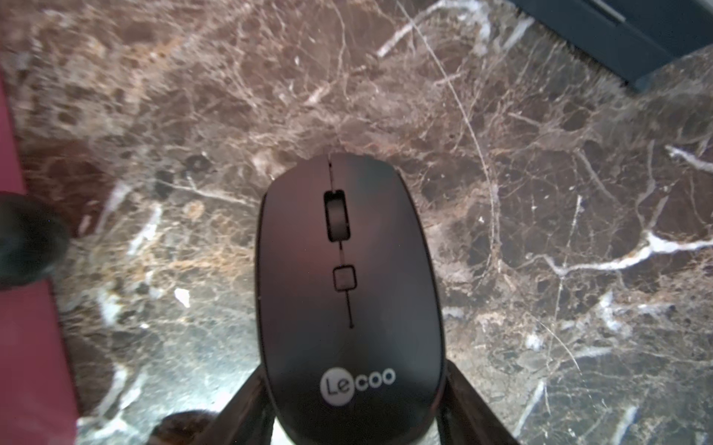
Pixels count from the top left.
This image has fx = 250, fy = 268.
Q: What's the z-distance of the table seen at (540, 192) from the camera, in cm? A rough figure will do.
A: Around 12 cm
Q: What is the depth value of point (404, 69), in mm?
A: Around 117 mm
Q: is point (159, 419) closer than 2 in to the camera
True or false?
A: False
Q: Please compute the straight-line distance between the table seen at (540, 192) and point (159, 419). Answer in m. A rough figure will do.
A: Around 0.20 m
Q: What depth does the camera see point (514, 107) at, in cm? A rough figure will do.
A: Around 12 cm
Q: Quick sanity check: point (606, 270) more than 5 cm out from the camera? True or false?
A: True
